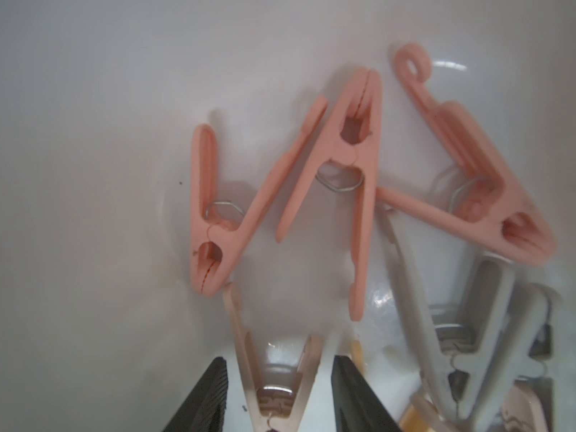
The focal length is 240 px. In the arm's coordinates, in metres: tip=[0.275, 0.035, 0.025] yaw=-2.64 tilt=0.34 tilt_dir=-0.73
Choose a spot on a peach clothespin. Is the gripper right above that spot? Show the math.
Peach clothespin: at (302, 382)
Going straight down, the gripper lands at: (284, 347)
Gap right in the image: about 0.008 m
Gap up in the image: about -0.010 m
Image right, in the arm's axes = (cos(yaw), sin(yaw)) = (cos(-2.64), sin(-2.64)) = (-0.877, -0.481)
Image up, in the arm's axes = (-sin(yaw), cos(yaw)) = (0.481, -0.877)
Move = gap right * image right + gap up * image up = 0.008 * (-0.877, -0.481) + (-0.010) * (0.481, -0.877) = (-0.012, 0.005) m
Target = tip + move = (0.275, 0.035) + (-0.012, 0.005) = (0.263, 0.040) m
Length of the move = sqrt((-0.012)^2 + 0.005^2) = 0.013 m
Lined up (within 0.02 m)? 0.013 < 0.02, so yes
